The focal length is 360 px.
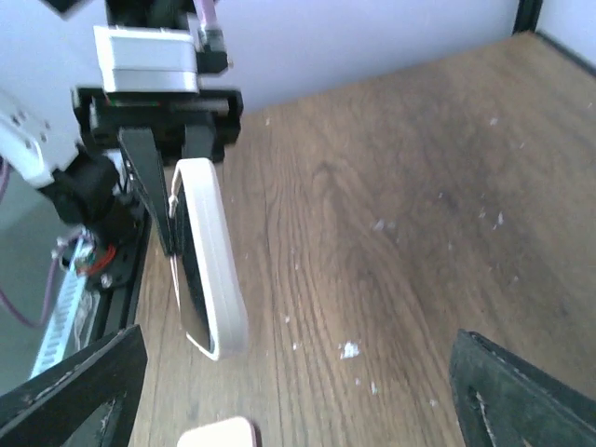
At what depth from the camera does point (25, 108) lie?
1.349 feet

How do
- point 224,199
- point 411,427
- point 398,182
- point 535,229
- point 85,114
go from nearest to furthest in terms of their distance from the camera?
point 85,114
point 411,427
point 535,229
point 398,182
point 224,199

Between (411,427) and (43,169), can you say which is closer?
(411,427)

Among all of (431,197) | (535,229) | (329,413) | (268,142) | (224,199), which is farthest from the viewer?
(268,142)

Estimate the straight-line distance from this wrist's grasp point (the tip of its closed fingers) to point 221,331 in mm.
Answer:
38

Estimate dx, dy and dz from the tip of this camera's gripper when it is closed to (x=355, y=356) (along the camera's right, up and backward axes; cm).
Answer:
(5.8, -9.9, -27.0)

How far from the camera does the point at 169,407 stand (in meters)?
0.378

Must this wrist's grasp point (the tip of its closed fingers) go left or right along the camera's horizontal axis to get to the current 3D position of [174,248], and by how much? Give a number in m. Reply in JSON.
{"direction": "left", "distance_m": 0.076}

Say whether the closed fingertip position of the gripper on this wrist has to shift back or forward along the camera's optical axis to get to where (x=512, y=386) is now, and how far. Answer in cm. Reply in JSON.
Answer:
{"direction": "back", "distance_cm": 2.8}

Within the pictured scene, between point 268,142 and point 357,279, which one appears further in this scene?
point 268,142

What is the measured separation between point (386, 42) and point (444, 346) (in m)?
0.590

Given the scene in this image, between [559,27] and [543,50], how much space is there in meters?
0.069

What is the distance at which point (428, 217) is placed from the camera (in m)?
0.450

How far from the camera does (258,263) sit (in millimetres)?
469

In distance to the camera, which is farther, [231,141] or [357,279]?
[357,279]

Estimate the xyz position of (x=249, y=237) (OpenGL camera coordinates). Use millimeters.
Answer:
(-65, -20, -500)

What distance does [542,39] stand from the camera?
2.061 ft

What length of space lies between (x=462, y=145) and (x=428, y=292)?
0.242 m

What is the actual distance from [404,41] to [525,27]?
23.2cm

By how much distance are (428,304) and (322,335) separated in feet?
0.383

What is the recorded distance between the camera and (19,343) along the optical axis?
1.579 ft

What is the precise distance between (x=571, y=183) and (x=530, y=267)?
0.136 metres

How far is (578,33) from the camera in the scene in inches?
23.23

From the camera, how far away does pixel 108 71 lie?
155mm

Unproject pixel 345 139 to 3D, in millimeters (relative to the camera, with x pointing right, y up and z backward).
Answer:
(80, 135, -582)

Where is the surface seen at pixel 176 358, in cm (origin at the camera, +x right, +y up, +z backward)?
(-13.6, -15.3, -41.1)

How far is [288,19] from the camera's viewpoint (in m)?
0.649
